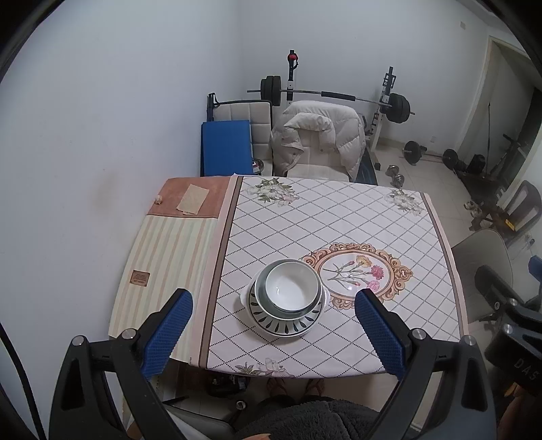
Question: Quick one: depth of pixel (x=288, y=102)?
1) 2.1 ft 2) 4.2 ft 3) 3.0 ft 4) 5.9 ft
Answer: 4

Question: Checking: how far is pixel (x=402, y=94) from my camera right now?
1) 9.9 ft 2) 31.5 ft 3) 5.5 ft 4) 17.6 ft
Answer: 3

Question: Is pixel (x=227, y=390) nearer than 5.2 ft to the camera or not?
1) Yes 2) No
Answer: 1

